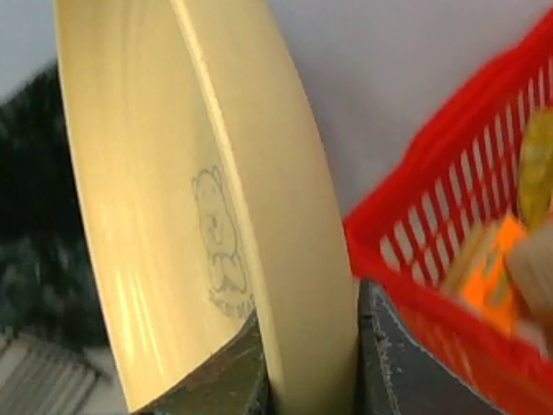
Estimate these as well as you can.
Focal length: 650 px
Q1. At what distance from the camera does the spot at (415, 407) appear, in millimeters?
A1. 78 mm

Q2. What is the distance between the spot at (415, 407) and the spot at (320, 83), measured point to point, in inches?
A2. 21.8 in

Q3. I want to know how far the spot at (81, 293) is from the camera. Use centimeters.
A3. 42.1 cm

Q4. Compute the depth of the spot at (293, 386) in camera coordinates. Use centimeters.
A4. 9.3 cm

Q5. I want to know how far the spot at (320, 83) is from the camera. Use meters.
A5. 0.613 m

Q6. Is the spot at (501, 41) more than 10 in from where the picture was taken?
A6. yes

